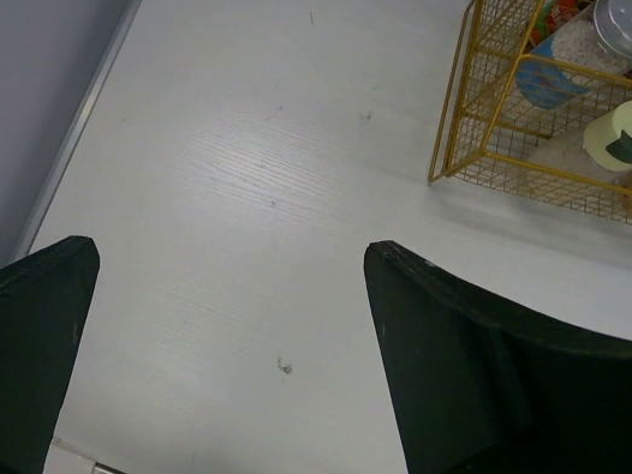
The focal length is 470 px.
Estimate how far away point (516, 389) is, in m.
0.07
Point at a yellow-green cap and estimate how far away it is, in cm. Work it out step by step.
Pixel: (609, 136)
Opposite edges: (609, 113), (609, 169)
Apparent size = 169 − 113 = 56 px
Real size ≈ 4.5 cm
Depth = focal length × real size / apparent size = 470 × 4.5 / 56 = 37.8 cm
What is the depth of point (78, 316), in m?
0.14
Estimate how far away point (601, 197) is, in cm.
47.5
